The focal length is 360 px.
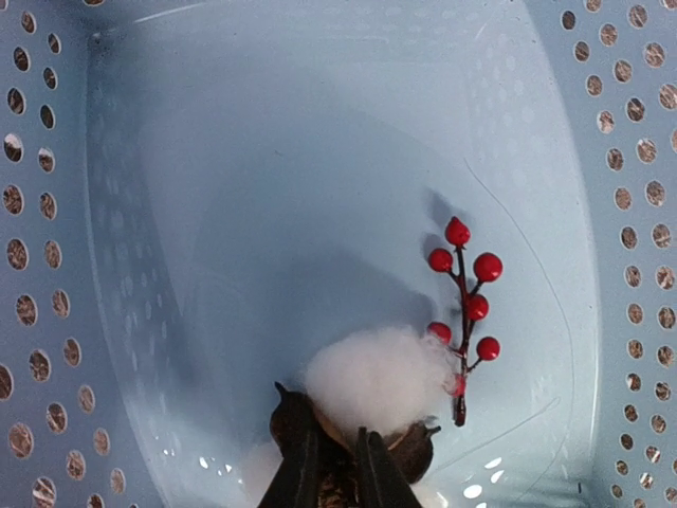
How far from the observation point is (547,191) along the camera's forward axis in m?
0.12

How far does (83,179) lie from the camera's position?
4.12 inches

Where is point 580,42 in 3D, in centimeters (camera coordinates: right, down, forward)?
(9.8, -8.3, 10.1)

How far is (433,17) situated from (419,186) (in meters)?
0.07

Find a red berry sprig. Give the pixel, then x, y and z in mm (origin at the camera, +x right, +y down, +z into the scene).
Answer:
(467, 302), at (46, 16, 115)

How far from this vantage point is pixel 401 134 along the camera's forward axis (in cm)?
11.7

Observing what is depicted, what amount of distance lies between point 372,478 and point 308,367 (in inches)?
2.03

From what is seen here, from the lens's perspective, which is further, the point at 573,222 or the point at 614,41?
the point at 573,222

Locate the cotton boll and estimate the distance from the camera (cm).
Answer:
[376,376], 11.4 cm

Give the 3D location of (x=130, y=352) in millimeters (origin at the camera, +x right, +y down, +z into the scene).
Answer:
(-68, 33, 108)

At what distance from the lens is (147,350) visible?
10.9 centimetres

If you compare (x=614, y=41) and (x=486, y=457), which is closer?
(x=614, y=41)

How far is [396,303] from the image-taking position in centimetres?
11.7

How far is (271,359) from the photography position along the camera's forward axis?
114mm

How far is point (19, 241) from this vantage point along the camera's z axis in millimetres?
71

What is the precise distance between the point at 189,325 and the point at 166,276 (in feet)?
0.06

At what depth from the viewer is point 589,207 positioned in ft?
0.40

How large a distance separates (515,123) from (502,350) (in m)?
0.09
